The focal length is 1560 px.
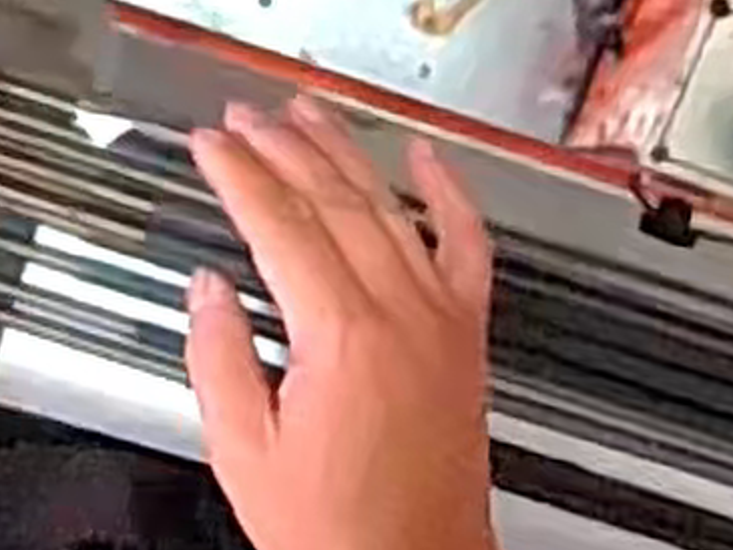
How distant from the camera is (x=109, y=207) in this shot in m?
0.661

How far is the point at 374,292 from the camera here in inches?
18.85

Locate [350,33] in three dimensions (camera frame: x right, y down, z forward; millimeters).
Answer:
(-7, -103, 666)

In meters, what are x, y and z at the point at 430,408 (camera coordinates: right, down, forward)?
(0.018, 0.040, 0.476)

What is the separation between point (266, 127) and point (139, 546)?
5.76 inches

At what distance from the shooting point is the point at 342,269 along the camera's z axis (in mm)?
477

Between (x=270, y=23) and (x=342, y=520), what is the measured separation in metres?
0.266

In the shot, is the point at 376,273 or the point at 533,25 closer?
the point at 376,273

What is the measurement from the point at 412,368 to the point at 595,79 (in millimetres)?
251

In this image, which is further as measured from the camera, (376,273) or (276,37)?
(276,37)

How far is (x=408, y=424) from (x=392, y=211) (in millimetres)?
76

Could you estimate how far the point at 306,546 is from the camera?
47.3cm

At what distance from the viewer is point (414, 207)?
0.524 metres

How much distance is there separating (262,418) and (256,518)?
3.0 cm

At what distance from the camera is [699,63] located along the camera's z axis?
605 mm

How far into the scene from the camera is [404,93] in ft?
2.204

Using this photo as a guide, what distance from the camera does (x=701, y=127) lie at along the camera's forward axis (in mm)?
603

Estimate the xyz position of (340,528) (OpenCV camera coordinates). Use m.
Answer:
(-0.008, 0.075, 0.469)

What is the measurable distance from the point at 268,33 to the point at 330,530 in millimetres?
264

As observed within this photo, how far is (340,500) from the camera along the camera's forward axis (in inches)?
18.38
